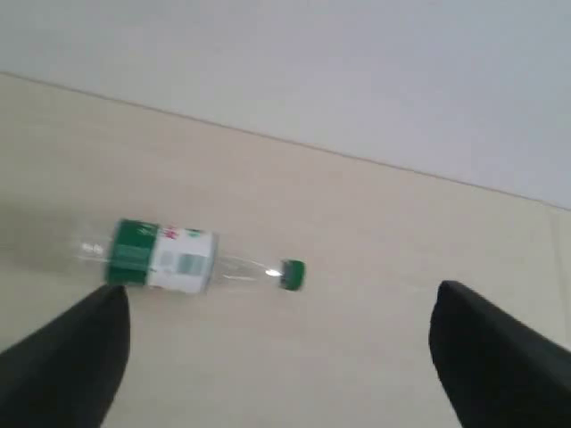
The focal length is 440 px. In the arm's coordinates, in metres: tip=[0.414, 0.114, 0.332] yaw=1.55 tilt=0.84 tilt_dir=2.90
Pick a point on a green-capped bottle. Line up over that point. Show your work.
Green-capped bottle: at (169, 259)
Going straight down, the gripper lands at: (186, 382)
Gap right in the image ≈ -0.031 m
Gap up in the image ≈ 0.099 m
Image right, in the arm's axes = (cos(yaw), sin(yaw)) = (cos(1.55), sin(1.55)) = (0.021, 1.000)
Image up, in the arm's axes = (-sin(yaw), cos(yaw)) = (-1.000, 0.021)
Move = gap right · image right + gap up · image up = -0.031 · (0.021, 1.000) + 0.099 · (-1.000, 0.021) = (-0.100, -0.029) m
Goal = tip + move = (0.414, 0.114) + (-0.100, -0.029) = (0.314, 0.085) m
Length of the move = √((-0.100)² + (-0.029)²) = 0.104 m
Already lined up (within 0.02 m)? 0.104 ≥ 0.02, so no
